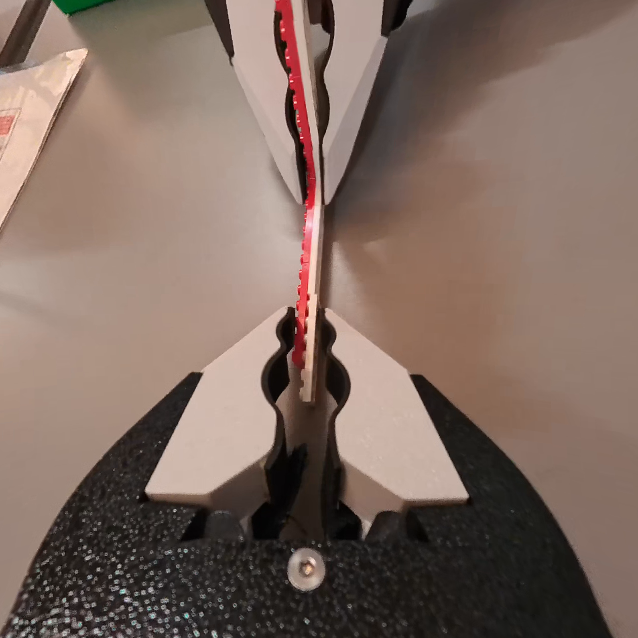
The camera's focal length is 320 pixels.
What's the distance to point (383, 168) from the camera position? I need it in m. It's roughly 0.185 meters from the lens.
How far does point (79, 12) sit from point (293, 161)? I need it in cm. Best guess: 37.9 centimeters.
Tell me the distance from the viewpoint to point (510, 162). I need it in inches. Looks like 6.7 inches.
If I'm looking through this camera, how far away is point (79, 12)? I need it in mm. It's roughly 343 millimeters from the lens.
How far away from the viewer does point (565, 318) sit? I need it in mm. Maybe 137 millimeters.
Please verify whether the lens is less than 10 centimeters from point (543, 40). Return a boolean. false
